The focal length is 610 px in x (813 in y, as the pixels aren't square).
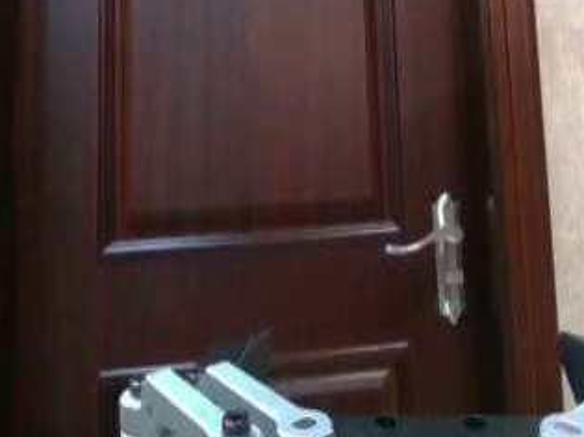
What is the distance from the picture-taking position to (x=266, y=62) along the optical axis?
0.952 metres

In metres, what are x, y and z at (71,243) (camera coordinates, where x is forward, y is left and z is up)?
(0.943, 0.312, -0.024)

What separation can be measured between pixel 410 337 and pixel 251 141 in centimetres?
33.2

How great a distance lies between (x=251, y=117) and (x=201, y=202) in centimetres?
12.2

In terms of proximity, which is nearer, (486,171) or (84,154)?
(486,171)

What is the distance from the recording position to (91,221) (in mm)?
945

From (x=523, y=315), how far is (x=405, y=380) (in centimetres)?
20.2

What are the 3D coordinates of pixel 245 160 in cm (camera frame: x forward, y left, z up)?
(94.5, 6.5, 6.9)

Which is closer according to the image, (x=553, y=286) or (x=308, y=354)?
(x=553, y=286)

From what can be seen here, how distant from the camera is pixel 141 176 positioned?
0.947m

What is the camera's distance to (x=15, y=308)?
92.9 cm

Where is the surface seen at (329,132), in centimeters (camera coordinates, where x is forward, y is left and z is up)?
(94.2, -6.2, 10.2)

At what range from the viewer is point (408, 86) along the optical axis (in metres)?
0.939

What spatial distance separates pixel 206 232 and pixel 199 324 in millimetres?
102

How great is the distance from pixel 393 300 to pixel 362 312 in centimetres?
5.0

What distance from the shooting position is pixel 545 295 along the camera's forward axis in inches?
31.48

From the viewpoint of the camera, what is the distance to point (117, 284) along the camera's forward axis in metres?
0.939

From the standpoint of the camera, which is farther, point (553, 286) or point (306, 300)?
point (306, 300)

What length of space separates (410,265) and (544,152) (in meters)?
0.240

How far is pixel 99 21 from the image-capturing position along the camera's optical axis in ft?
3.145

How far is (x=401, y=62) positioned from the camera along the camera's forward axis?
941 mm
